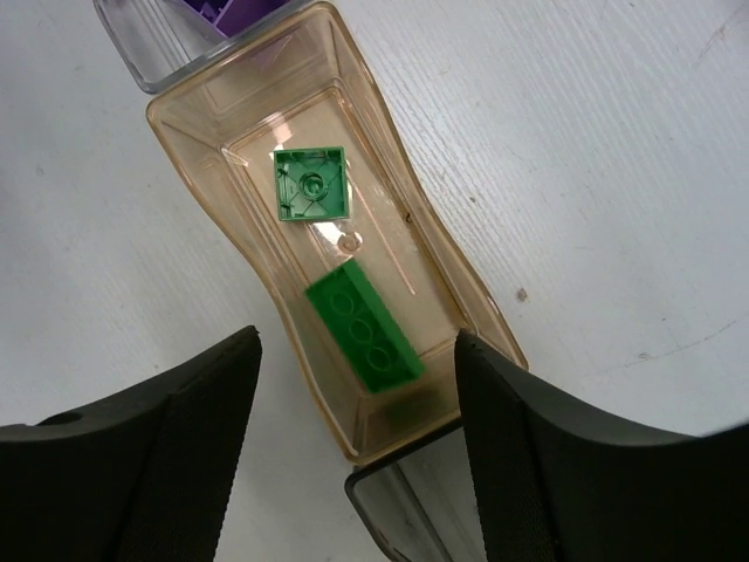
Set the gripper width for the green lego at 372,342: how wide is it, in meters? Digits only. 0.030
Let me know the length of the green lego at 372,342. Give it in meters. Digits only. 0.065
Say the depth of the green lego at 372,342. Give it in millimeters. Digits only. 224
